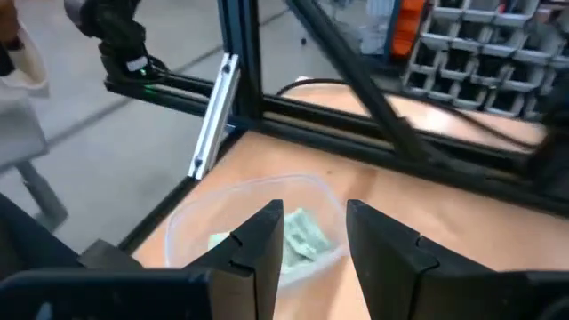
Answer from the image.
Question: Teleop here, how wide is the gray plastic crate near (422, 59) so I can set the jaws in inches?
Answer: 7.0 inches

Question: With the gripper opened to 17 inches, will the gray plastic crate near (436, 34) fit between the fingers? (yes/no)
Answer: yes

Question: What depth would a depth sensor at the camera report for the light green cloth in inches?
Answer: 10.0 inches

